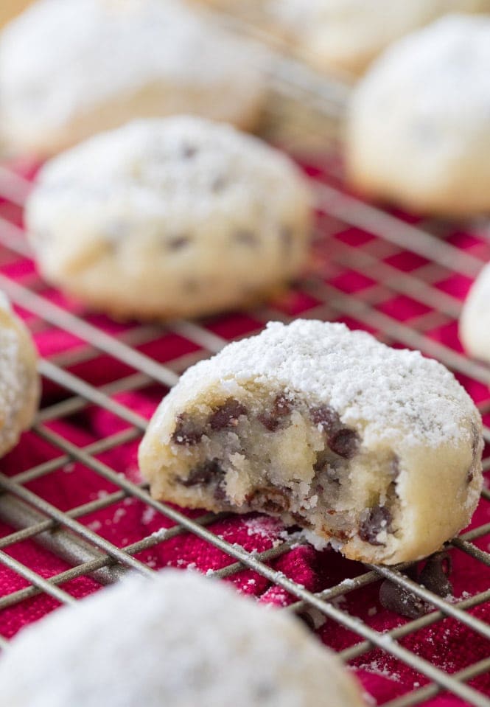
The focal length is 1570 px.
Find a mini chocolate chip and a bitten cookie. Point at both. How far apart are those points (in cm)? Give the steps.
Mini chocolate chip: at (401, 601), depth ≈ 17.9 cm
Bitten cookie: at (322, 440), depth ≈ 18.2 cm
Offset in the image plane ≈ 2.0 cm
Depth offset = 18.2 − 17.9 = 0.3 cm
Distance = √(offset in the image plane² + depth offset²) = √(2.0² + 0.3²) = 2.0 cm
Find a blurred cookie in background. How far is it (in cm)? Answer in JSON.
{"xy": [169, 220], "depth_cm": 23.9}
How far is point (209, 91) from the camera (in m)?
0.303
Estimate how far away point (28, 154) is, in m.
0.307
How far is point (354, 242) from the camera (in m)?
0.274
